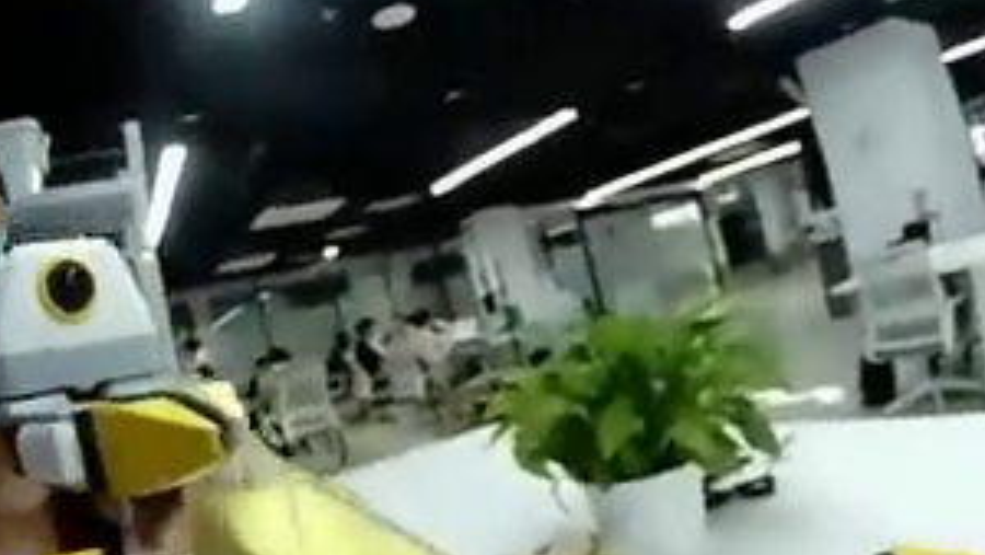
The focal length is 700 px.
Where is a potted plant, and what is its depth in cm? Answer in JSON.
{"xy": [641, 412], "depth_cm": 74.8}
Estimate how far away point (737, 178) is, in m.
5.551
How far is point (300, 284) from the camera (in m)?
5.828
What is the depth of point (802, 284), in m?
5.183
